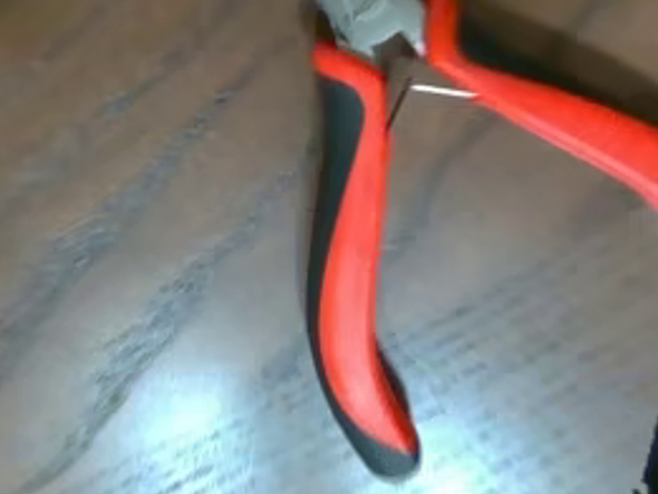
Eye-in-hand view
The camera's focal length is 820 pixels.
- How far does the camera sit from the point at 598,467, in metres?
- 0.17m.
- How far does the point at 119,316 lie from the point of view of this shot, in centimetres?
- 16cm.
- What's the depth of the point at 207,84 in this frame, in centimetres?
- 14cm.
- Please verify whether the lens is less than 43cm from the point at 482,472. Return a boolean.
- True
